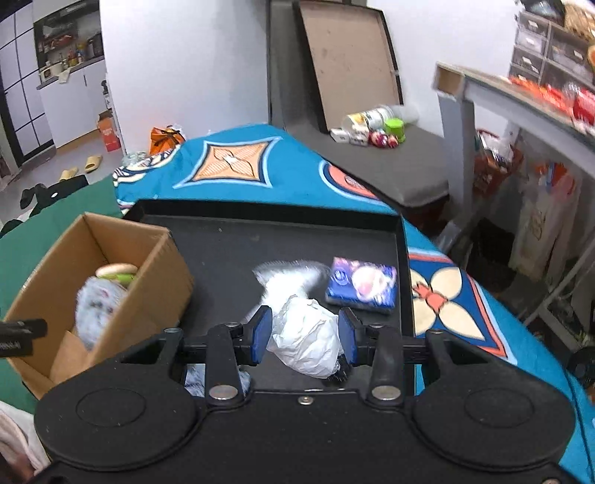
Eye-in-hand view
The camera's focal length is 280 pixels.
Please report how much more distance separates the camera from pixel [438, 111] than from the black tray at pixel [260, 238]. 0.342 m
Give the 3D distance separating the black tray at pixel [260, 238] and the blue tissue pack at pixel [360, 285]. 0.145 m
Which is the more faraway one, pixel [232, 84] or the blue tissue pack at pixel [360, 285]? pixel [232, 84]
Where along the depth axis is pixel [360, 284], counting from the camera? 0.273 m
